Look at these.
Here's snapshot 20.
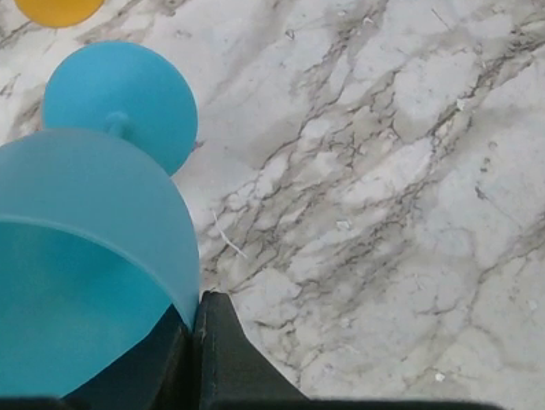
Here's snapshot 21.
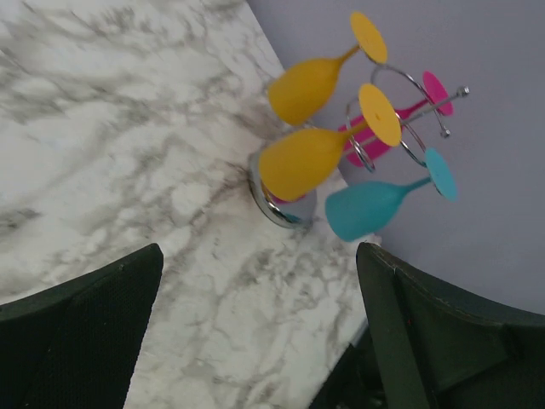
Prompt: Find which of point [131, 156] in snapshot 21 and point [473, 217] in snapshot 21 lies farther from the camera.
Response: point [473, 217] in snapshot 21

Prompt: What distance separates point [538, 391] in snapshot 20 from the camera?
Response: approximately 37 cm

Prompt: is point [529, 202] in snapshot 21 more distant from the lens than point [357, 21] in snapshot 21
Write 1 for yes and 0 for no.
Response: 1

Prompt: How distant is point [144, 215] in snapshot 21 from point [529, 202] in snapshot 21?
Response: approximately 65 cm

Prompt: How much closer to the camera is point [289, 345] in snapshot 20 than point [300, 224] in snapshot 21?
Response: 20 cm

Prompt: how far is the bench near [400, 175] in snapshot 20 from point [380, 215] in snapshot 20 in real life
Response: approximately 3 cm

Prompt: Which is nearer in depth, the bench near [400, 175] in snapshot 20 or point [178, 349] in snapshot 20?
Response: point [178, 349] in snapshot 20

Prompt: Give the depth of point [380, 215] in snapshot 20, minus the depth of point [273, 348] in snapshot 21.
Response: -7 cm

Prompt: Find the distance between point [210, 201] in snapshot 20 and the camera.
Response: approximately 38 cm

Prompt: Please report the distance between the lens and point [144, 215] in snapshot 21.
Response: approximately 40 cm

